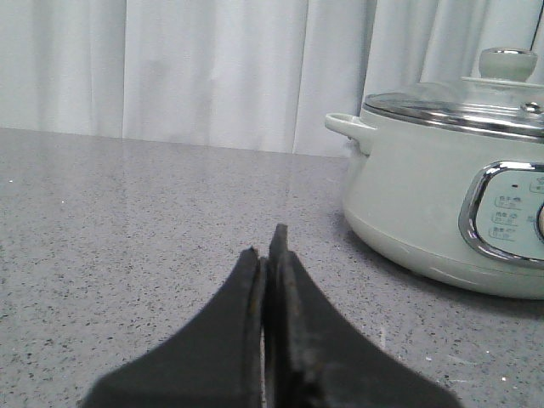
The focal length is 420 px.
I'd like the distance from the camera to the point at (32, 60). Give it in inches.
28 inches

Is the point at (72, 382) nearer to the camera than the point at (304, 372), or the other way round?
the point at (304, 372)

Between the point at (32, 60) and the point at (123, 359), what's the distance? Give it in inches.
26 inches

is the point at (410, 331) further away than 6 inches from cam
yes

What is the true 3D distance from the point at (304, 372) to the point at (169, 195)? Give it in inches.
18 inches

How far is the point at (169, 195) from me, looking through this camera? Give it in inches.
20 inches

